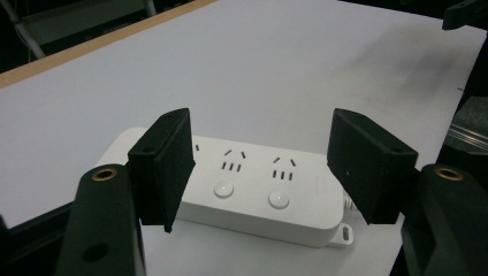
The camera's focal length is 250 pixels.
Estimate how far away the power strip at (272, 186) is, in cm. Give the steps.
Real size ~ 7.2 cm
Edge pixels: (263, 236), (280, 149)
Size in the image = sqrt((280 - 263)**2 + (236 - 149)**2) = 89 px
Depth = focal length * real size / size in the image = 250 * 7.2 / 89 = 20.2 cm
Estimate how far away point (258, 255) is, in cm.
18.7
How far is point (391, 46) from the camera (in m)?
0.403
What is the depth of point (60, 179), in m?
0.242
